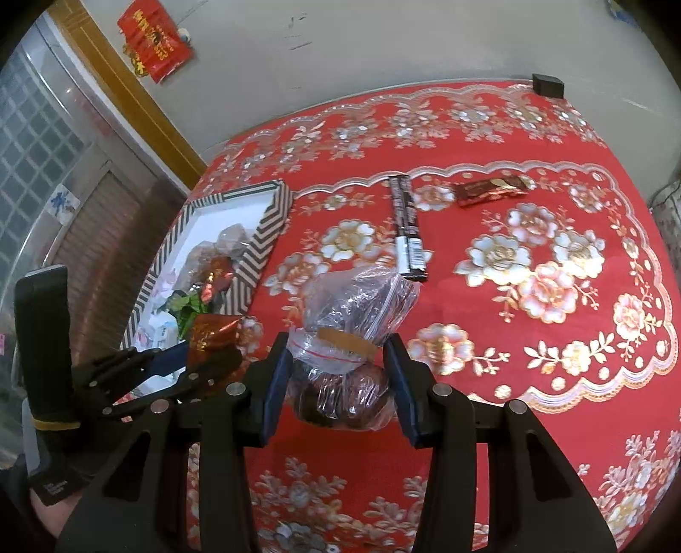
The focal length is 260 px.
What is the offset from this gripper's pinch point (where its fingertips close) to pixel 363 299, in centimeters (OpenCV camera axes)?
(1.0, -2.7, -1.7)

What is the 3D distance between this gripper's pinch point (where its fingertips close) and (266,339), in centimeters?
14.7

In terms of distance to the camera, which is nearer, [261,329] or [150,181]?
[261,329]

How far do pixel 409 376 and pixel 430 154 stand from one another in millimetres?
313

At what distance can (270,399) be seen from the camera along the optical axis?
7.2 cm

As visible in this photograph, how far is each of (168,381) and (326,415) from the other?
0.28 m

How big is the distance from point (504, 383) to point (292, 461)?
0.608 feet

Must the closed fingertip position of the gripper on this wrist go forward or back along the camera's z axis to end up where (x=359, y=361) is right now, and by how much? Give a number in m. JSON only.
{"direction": "back", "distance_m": 0.026}

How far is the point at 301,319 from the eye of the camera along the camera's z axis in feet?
0.82

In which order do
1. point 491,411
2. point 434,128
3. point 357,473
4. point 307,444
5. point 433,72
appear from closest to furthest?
point 491,411 → point 357,473 → point 307,444 → point 434,128 → point 433,72

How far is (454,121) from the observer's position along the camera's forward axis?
0.32m

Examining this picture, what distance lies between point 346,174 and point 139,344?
392 millimetres

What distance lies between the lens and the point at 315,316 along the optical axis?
113mm

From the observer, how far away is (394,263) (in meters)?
0.25

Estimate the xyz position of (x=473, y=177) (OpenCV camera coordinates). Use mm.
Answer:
(159, -118, 261)

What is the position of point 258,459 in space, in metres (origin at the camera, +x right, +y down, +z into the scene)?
(-0.073, 0.168, 0.193)

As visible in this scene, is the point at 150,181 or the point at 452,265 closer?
the point at 452,265

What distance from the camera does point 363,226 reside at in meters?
0.28

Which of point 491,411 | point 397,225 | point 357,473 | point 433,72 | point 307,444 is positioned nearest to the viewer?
point 491,411

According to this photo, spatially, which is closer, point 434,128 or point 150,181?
point 434,128

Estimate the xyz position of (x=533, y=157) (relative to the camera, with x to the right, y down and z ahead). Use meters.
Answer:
(0.253, -0.157, 0.242)

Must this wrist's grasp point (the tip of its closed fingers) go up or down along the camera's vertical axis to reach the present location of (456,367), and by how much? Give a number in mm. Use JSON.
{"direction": "down", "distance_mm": 32}

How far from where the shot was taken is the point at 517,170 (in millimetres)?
242

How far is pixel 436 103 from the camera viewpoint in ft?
1.20

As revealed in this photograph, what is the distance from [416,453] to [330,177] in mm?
337

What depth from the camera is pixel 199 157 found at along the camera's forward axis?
2.296 ft

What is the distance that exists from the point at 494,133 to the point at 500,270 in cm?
23.1
